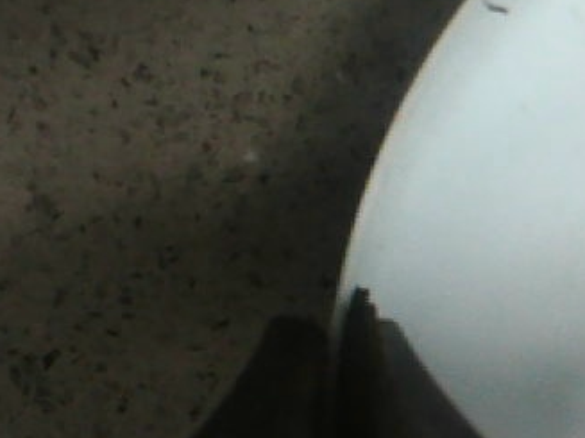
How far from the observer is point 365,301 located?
134mm

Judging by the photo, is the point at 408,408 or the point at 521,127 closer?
the point at 408,408

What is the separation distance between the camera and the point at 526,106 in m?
0.146

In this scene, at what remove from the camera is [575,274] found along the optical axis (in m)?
0.151

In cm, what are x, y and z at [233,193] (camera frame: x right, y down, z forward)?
(-0.9, -0.4, 14.1)

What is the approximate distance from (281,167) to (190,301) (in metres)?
0.026

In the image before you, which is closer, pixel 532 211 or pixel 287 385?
pixel 287 385

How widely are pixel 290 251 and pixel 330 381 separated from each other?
0.093ft

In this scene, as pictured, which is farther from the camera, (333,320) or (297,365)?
(333,320)

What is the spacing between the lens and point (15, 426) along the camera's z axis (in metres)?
0.135

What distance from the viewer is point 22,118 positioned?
13.5 centimetres

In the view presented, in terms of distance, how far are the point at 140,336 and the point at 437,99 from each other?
6.0 centimetres

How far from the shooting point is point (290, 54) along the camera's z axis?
0.143m

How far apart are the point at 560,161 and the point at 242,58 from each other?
0.057 metres

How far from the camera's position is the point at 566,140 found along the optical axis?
0.148 metres

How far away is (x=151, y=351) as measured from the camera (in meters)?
0.139

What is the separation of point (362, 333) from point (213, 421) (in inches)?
1.19

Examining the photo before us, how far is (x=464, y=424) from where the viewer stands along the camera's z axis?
0.303ft

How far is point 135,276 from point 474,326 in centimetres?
5.6

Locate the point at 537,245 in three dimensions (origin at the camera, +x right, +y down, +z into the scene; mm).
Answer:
(42, 5, 149)

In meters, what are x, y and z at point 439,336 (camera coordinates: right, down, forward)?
(0.024, 0.019, 0.144)
